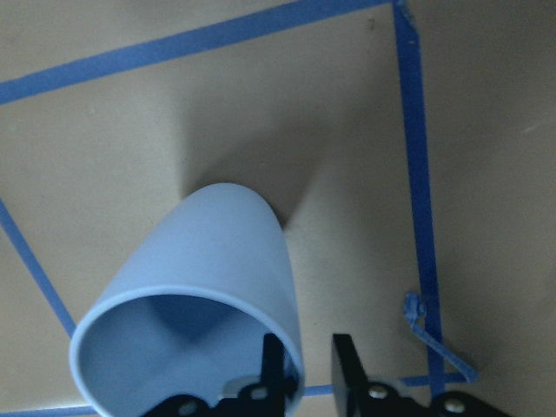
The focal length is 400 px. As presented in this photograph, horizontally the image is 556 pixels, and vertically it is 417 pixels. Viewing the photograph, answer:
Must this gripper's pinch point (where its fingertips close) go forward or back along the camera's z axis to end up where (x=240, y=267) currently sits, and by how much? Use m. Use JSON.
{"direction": "back", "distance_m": 0.029}

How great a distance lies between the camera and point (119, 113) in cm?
20.3

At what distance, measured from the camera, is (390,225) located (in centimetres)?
21.9

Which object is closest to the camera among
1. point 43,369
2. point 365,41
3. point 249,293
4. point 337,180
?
point 249,293

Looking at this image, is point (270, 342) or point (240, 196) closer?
point (270, 342)

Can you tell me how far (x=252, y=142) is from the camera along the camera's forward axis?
8.03 inches

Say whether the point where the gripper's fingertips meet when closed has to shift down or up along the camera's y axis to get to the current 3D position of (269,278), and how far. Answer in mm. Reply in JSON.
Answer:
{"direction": "up", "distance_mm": 34}

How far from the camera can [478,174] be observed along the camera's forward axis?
202mm

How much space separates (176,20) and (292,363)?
15.3 centimetres

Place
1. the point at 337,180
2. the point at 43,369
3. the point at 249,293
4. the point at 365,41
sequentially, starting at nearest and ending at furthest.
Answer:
the point at 249,293 → the point at 365,41 → the point at 337,180 → the point at 43,369

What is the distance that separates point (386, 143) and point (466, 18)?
0.205ft

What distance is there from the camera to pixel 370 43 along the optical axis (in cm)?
17.8

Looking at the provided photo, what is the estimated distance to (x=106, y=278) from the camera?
0.254m

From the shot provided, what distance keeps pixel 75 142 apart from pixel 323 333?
0.185 m

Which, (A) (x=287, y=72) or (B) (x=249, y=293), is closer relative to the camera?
(B) (x=249, y=293)

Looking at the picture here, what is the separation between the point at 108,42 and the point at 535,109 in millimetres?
201

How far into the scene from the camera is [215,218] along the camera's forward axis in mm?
158

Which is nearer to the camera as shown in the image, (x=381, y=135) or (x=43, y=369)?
(x=381, y=135)

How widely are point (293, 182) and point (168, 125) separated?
2.77 inches

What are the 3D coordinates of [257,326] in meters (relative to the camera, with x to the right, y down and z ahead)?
(-0.011, 0.055, 0.188)

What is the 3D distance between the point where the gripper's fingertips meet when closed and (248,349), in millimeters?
33

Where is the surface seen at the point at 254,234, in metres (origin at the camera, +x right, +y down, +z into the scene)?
(-0.011, 0.011, 0.161)

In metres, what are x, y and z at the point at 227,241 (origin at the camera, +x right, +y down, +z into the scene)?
(-0.020, 0.012, 0.144)

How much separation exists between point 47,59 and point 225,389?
17.3 centimetres

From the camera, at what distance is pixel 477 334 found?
0.819ft

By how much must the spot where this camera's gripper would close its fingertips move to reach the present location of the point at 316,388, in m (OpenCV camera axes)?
(0.013, 0.070, 0.125)

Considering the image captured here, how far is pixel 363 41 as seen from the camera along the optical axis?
0.178 metres
